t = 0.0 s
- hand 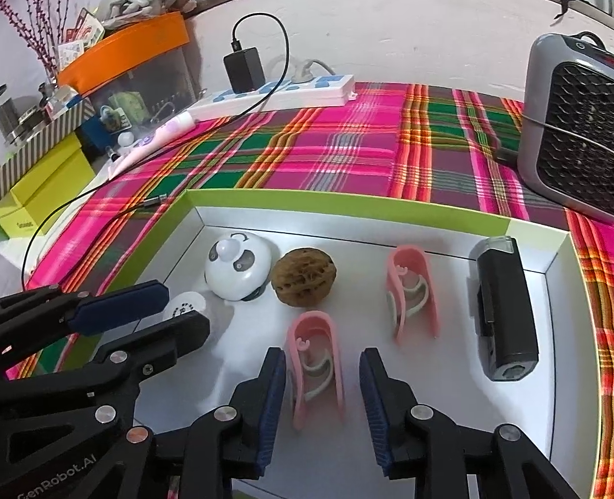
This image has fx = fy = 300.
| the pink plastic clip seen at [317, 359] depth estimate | 12.0 centimeters |
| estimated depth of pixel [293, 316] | 14.9 centimeters |
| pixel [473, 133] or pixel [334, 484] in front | Pixel [334, 484] |
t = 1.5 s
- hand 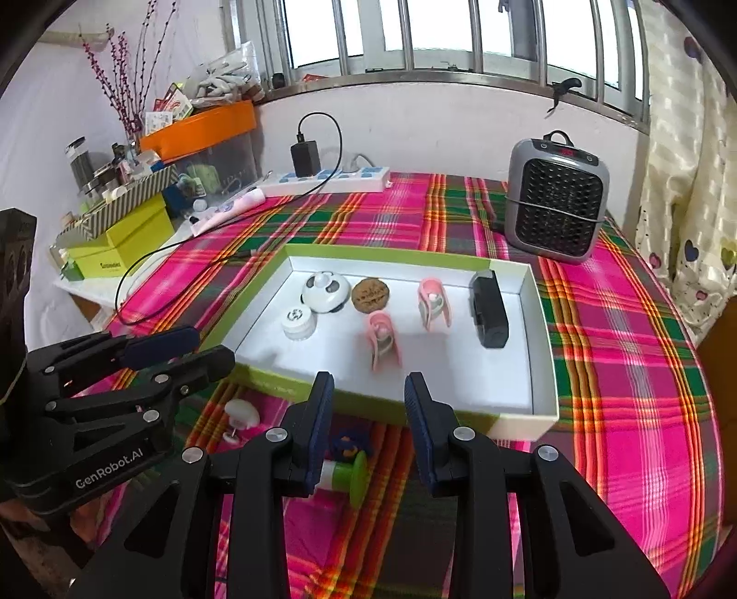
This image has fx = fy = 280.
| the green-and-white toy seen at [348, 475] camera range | 12.8 centimeters |
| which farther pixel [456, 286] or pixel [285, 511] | Pixel [456, 286] |
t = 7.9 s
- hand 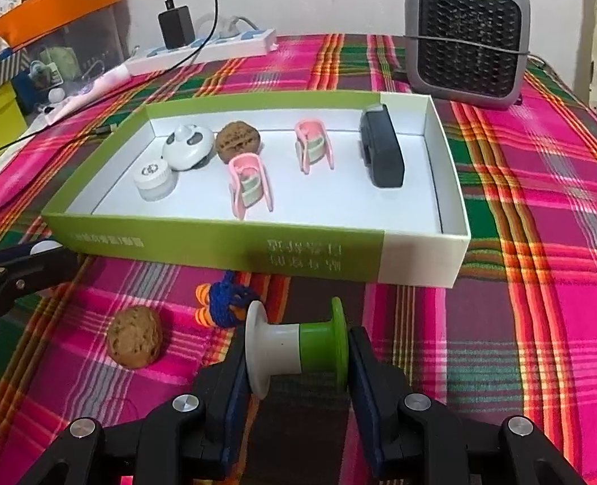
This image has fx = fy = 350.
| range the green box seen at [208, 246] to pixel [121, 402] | 8.6 centimeters |
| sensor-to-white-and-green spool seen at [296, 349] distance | 10.6 centimeters |
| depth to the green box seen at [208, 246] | 16.4 centimeters |
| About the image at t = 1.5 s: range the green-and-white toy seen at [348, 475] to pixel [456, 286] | 19.1 centimeters |
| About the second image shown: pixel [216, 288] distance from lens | 29.8 centimeters |
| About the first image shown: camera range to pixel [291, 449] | 10.4 centimeters |
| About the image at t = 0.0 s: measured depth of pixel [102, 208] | 29.8 centimeters |
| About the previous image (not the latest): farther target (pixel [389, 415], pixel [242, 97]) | Pixel [242, 97] |
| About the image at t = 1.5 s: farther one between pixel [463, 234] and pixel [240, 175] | Pixel [240, 175] |
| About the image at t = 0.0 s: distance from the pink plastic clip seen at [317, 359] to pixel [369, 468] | 5.2 centimeters |
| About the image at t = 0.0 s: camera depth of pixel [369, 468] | 9.2 centimeters |
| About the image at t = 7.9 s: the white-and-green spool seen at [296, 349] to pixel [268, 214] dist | 11.1 centimeters |
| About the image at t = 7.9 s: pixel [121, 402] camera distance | 13.1 centimeters |
